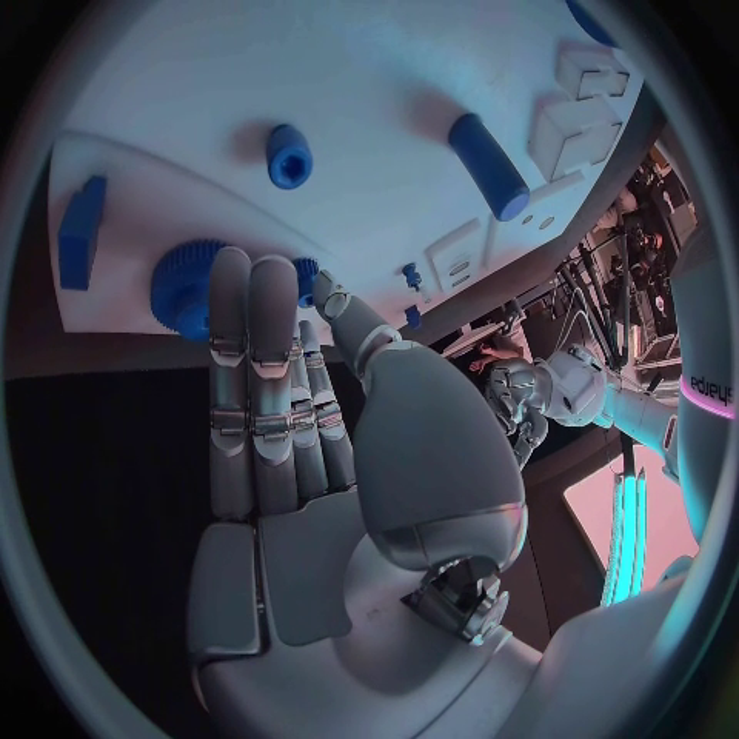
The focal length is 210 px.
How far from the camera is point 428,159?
0.081 m

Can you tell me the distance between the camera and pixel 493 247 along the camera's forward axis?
0.615ft

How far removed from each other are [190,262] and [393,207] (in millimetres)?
109

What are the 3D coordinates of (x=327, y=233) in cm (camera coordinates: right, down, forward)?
(-2.1, -6.2, 10.7)

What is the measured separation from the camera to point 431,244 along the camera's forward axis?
0.514 ft

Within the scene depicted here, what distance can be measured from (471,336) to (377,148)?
64.23 inches

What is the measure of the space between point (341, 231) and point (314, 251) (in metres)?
0.019

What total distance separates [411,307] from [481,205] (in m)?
0.155

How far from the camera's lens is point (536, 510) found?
5.190 feet

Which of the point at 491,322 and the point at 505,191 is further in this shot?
the point at 491,322

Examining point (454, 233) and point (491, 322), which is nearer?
point (454, 233)

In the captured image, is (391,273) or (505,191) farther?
(391,273)

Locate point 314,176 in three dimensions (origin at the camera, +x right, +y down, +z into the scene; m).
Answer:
(-0.021, -0.065, 0.072)

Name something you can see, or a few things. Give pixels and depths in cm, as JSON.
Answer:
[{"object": "blue gear", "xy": [185, 287], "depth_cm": 7.6}]

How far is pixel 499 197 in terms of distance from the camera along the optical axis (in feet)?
0.180

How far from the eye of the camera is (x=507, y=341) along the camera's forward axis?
145.2 cm

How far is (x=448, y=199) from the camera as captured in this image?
0.368 ft

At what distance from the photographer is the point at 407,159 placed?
0.258 feet
